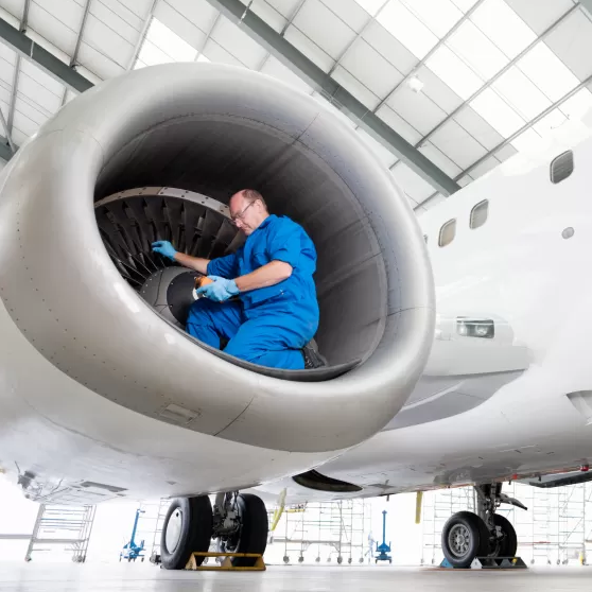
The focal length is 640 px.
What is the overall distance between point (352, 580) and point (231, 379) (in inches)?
90.0

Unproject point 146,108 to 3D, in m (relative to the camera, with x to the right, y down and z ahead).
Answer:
(-0.42, -0.52, 1.78)

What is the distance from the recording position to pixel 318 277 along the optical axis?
2479mm

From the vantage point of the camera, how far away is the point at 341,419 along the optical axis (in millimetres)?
1646

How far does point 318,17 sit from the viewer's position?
10.2 m

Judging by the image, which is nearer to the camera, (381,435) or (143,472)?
(143,472)

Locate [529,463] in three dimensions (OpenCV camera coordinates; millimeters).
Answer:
(1767, 1262, 4831)

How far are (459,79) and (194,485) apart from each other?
10.1 metres

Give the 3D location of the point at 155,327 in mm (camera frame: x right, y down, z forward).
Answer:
(-312, 69, 1423)

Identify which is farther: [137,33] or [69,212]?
[137,33]

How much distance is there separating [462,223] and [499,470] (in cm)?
222

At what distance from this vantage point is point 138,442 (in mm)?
1543

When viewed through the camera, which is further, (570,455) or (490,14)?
(490,14)

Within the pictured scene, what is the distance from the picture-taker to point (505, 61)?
32.8ft

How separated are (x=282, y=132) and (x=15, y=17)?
11898 millimetres

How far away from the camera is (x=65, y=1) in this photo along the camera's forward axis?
11.1 m

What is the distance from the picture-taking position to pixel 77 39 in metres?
11.9

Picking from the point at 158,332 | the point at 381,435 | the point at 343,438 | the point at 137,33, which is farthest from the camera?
the point at 137,33

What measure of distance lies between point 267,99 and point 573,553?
23.0m

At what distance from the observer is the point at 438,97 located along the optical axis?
35.8ft

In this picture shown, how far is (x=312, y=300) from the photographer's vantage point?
2.02 m

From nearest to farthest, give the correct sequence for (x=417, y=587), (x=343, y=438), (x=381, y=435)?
(x=343, y=438) → (x=417, y=587) → (x=381, y=435)

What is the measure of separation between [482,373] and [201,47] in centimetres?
962
